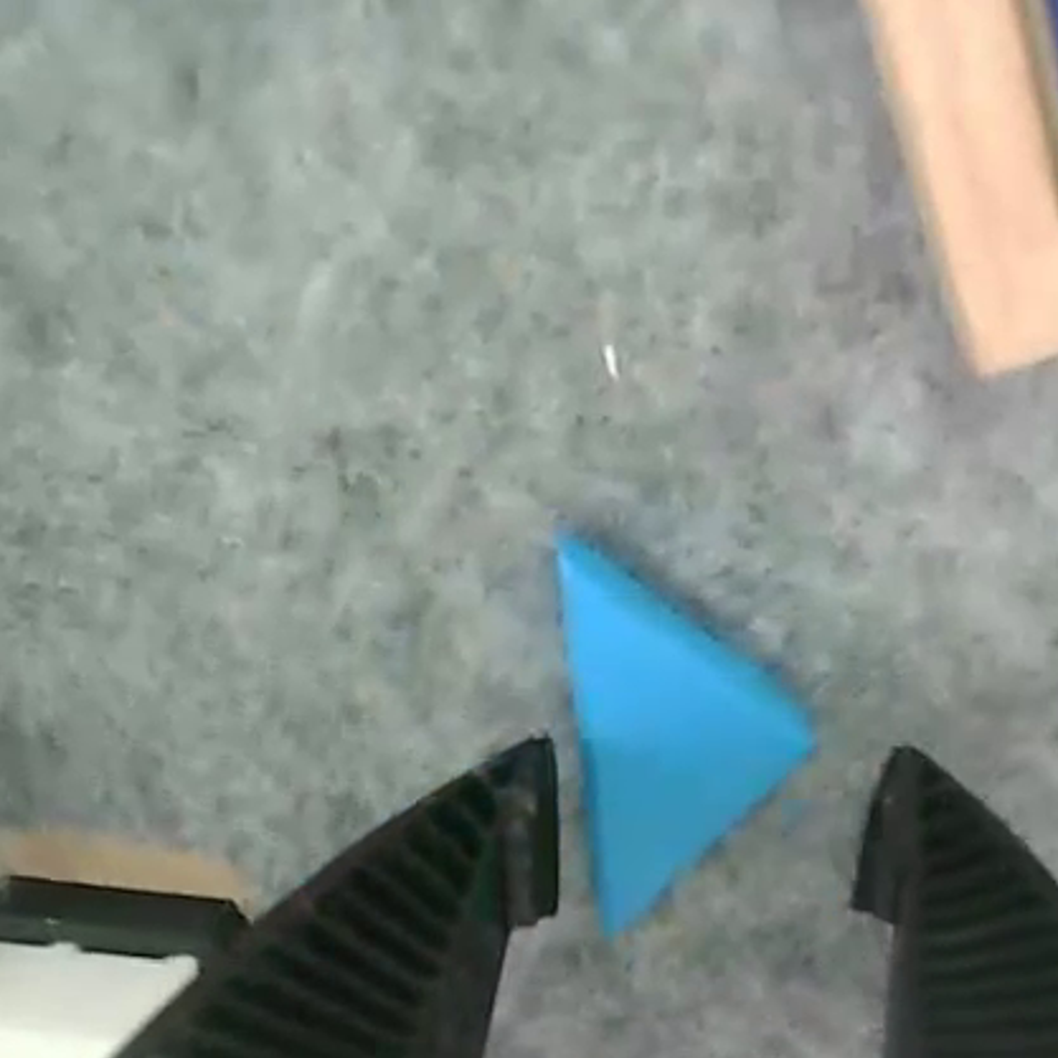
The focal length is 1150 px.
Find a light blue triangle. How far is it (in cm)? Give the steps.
Pixel: (671, 724)
Opposite edges: (580, 735), (802, 709)
Size in pixels = sqrt((802 - 580)**2 + (735 - 709)**2) = 224 px
Physical size ~ 2.3 cm
Distance from the camera = focal length * physical size / size in pixels = 1150 * 2.3 / 224 = 11.8 cm
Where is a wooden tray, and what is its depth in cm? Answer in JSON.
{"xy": [1026, 242], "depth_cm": 9.1}
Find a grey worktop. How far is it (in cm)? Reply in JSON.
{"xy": [191, 293], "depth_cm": 10.6}
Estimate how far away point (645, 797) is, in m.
0.12
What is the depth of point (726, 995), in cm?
14.5
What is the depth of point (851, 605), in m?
0.12
